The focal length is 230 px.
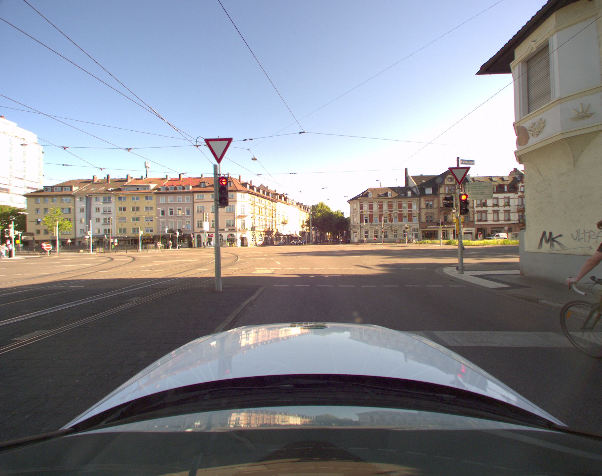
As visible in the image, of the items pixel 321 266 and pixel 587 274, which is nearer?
pixel 587 274

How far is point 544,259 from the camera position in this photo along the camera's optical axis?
271 inches

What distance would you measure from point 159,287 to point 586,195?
12.1 metres

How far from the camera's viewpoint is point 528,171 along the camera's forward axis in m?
7.41

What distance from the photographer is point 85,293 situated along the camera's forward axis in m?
6.16

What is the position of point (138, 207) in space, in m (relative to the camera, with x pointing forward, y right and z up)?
(58.37, -43.23, 7.42)

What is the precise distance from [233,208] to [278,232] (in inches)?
881

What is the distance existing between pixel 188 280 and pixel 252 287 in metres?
2.98

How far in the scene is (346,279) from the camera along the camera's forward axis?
801 centimetres

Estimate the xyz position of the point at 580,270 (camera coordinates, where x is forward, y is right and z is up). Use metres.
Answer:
(2.82, 3.45, -0.42)

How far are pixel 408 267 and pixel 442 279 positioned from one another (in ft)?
10.2

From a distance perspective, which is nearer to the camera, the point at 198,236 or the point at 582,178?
the point at 582,178

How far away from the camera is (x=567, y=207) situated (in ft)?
20.7

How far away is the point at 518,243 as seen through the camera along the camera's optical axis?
7.72 metres

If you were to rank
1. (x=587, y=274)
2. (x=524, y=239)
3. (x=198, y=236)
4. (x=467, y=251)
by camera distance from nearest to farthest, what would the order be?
(x=587, y=274) → (x=524, y=239) → (x=467, y=251) → (x=198, y=236)

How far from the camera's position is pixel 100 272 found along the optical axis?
35.3 feet

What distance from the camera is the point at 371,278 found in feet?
26.9

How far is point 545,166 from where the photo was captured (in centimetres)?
681

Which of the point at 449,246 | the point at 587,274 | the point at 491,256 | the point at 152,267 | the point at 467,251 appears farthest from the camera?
the point at 449,246

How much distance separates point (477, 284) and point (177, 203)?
64.8 metres

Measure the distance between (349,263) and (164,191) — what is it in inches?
2425

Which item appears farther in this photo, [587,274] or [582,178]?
[582,178]

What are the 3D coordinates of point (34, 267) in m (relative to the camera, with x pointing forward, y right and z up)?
(14.62, -17.57, -1.99)
